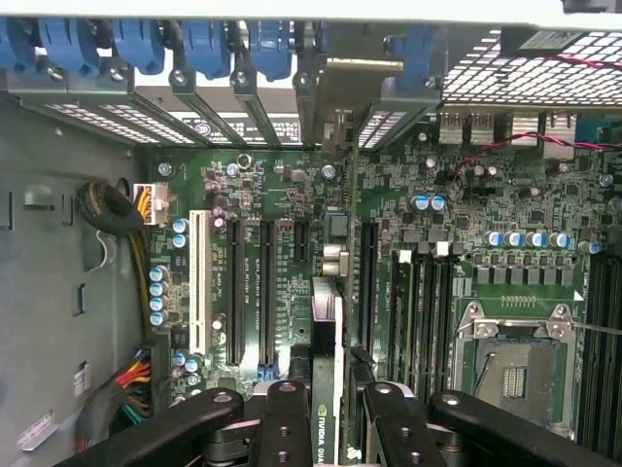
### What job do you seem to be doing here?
You seem to be installing or removing a graphics card in a computer.

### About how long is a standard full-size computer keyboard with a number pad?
It is usually about 43 to 46 centimetres long.

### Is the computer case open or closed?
The case is open, with its circuit board exposed.

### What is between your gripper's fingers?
A card marked NVIDIA

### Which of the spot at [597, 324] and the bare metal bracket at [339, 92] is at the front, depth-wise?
The bare metal bracket at [339, 92]

